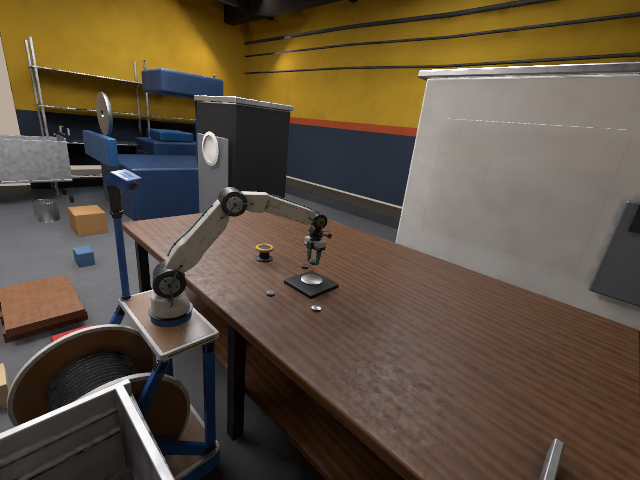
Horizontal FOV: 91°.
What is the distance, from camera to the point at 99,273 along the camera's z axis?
3.379m

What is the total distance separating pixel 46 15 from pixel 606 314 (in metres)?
8.911

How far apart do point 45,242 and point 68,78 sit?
13.028ft

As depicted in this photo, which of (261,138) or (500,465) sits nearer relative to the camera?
(500,465)

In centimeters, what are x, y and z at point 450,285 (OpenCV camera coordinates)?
(79.5, 27.7, 193.0)

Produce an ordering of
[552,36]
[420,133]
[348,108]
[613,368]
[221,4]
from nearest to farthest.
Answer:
[613,368] → [420,133] → [552,36] → [348,108] → [221,4]

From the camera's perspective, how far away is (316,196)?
24.652 ft

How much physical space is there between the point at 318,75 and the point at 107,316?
6185 millimetres

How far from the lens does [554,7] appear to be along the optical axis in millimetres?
4025

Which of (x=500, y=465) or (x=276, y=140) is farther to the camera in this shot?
(x=276, y=140)

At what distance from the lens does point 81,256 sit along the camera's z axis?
3426 millimetres

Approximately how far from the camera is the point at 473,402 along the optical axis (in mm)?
1075

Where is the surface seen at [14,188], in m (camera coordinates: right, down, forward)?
(-5.869, -0.989, 6.086)

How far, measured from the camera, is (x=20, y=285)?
2.767m

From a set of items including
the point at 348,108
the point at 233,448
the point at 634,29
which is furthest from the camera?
the point at 348,108

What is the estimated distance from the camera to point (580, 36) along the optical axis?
3905 mm

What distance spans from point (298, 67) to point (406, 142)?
3.357m

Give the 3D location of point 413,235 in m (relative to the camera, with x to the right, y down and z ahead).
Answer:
(1.007, -0.048, 3.412)

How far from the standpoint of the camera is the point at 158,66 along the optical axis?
702.4cm

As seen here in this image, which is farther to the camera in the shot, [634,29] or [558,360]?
[634,29]

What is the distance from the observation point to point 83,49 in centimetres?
606.0

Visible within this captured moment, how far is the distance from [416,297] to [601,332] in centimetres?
91.0

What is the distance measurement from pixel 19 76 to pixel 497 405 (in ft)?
26.791
